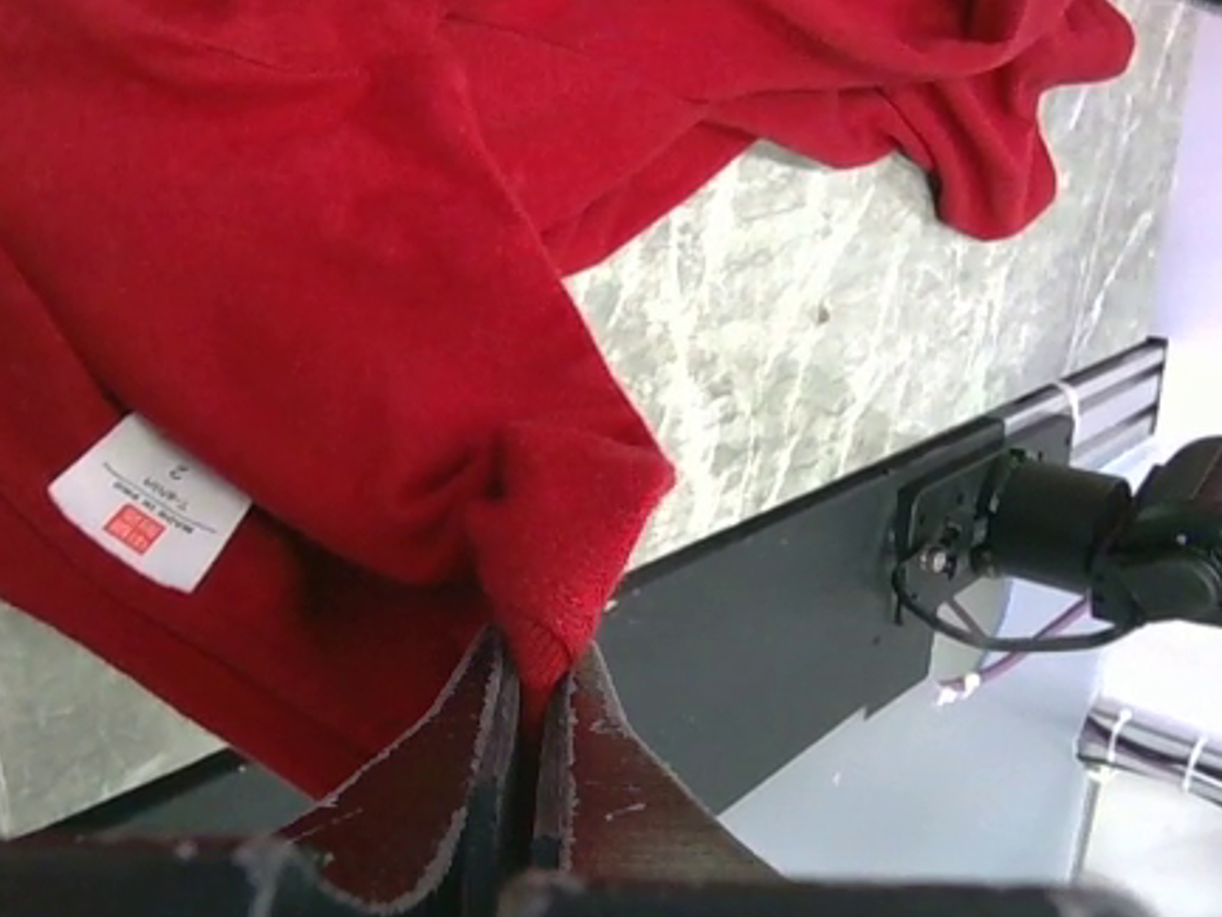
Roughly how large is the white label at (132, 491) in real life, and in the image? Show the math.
True size ≈ 2.8 cm
Edges: (83, 455), (218, 553)
Size in the image = √((218 - 83)² + (553 - 455)²) = 167 px
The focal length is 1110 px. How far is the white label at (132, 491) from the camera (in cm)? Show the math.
Depth = focal length · true size / size in the image = 1110 · 2.8 / 167 = 18.6 cm
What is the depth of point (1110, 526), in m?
0.524
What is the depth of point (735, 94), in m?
0.321
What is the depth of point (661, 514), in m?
0.381
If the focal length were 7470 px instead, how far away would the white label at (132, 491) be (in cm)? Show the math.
Depth = focal length · true size / size in the image = 7470 · 2.8 / 167 = 125.2 cm
